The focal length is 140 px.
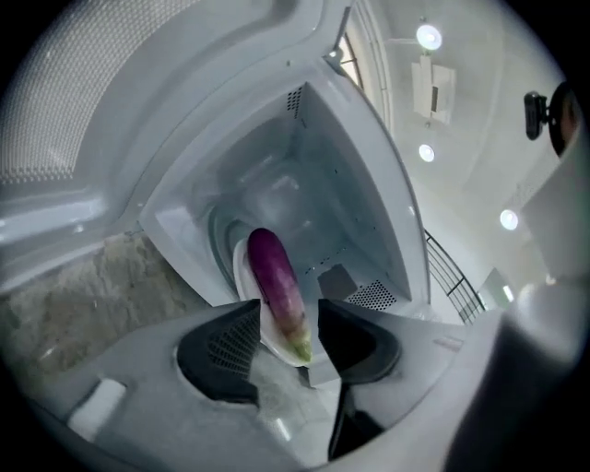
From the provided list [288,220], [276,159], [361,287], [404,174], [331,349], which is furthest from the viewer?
[288,220]

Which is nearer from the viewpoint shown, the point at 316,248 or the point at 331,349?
the point at 331,349

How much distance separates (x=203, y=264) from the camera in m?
0.121

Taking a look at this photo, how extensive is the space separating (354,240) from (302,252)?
0.468 feet

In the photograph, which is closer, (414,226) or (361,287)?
(414,226)

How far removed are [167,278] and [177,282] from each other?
12mm

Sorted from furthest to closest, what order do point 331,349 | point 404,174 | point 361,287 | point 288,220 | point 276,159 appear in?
point 288,220, point 276,159, point 361,287, point 404,174, point 331,349

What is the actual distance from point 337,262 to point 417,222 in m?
0.232

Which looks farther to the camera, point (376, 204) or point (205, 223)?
point (205, 223)

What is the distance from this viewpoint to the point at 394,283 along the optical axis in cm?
19.1

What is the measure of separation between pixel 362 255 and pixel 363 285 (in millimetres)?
84

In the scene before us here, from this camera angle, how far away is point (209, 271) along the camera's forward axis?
122 mm

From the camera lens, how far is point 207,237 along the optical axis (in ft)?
0.499

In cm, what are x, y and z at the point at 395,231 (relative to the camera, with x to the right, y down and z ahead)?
(9.9, -0.3, 11.9)

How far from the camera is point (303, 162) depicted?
0.293 m

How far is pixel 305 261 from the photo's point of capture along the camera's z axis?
0.392 meters

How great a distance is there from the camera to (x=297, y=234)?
14.67 inches

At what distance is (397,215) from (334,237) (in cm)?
26.8

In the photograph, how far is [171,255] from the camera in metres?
0.106

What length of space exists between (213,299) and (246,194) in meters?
0.263

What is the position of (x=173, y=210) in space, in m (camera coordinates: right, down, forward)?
(-0.128, -0.026, 0.120)

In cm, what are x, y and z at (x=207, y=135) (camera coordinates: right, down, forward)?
(-6.3, -7.2, 7.9)

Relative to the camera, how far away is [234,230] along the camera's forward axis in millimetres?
217
